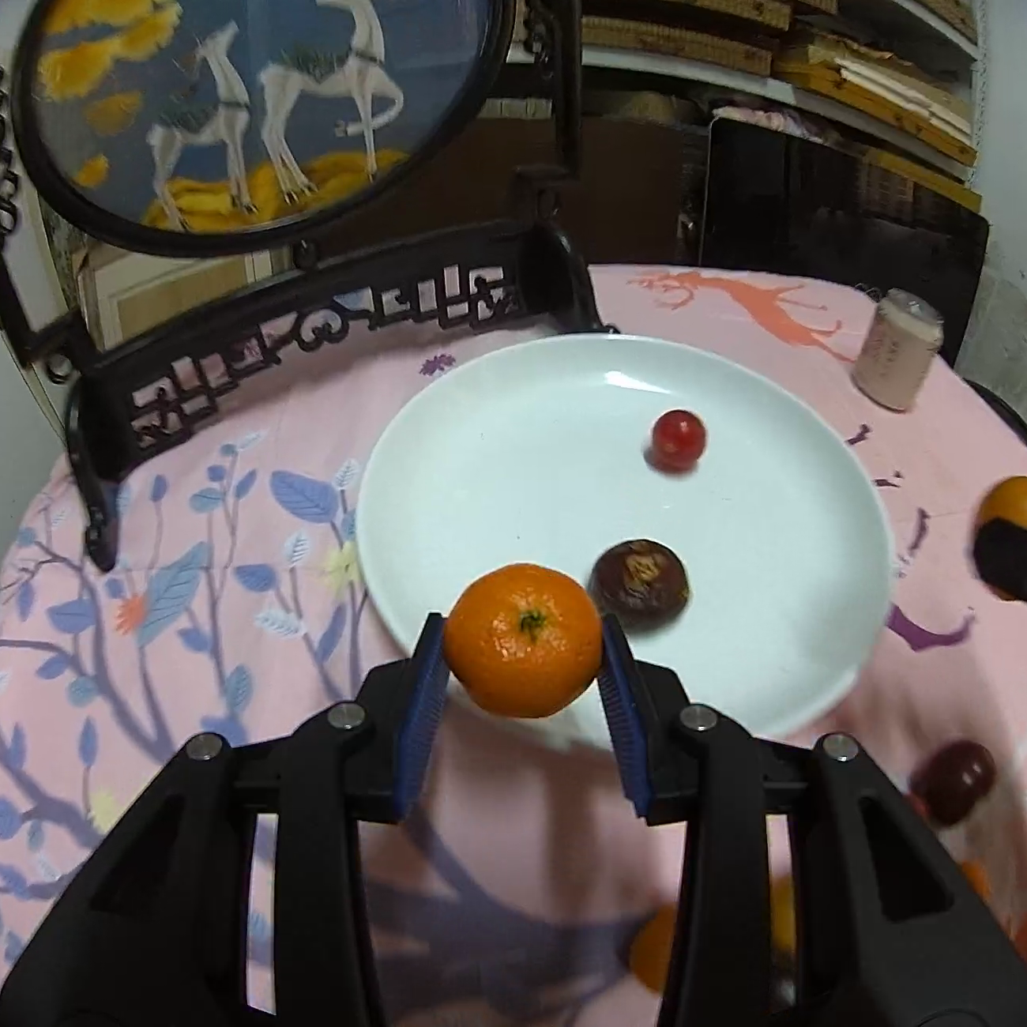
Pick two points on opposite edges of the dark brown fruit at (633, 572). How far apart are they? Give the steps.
Actual size: about 3.6 cm
Edges: (619, 544), (659, 625)
Size in the image = sqrt((659 - 619)^2 + (625 - 544)^2) = 90 px
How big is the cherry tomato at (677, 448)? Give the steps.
Actual size: about 3.2 cm
Edges: (676, 470), (681, 410)
Size in the image = sqrt((681 - 676)^2 + (470 - 410)^2) = 60 px
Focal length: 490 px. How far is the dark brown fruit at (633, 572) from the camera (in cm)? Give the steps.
Distance from the camera = focal length * actual size / size in the image = 490 * 3.6 / 90 = 19.6 cm
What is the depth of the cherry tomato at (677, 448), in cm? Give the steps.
Distance from the camera = focal length * actual size / size in the image = 490 * 3.2 / 60 = 26.1 cm
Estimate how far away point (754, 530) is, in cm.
22.7
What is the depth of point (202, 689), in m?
0.172
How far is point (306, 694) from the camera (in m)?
0.174
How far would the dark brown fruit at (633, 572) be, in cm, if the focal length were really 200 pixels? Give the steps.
Distance from the camera = focal length * actual size / size in the image = 200 * 3.6 / 90 = 8.0 cm
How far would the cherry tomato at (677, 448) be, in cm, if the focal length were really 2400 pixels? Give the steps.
Distance from the camera = focal length * actual size / size in the image = 2400 * 3.2 / 60 = 128.0 cm
